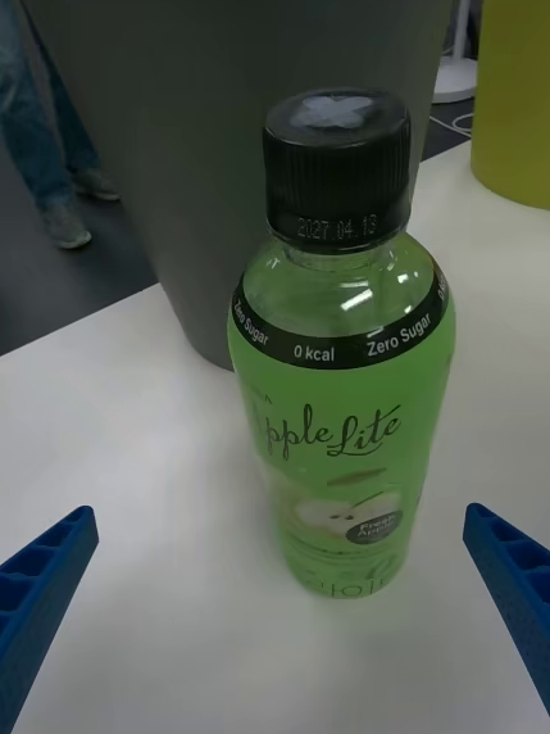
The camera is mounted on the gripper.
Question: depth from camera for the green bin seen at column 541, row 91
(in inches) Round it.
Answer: about 14 in

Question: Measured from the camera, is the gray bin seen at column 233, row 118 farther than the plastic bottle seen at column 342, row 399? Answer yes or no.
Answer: yes

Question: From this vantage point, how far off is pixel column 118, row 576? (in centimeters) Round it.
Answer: about 25 cm

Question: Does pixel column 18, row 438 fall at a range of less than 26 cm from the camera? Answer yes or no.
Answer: no

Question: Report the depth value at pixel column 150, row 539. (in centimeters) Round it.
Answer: about 26 cm

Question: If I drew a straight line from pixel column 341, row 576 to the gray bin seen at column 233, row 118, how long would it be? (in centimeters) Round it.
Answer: about 19 cm

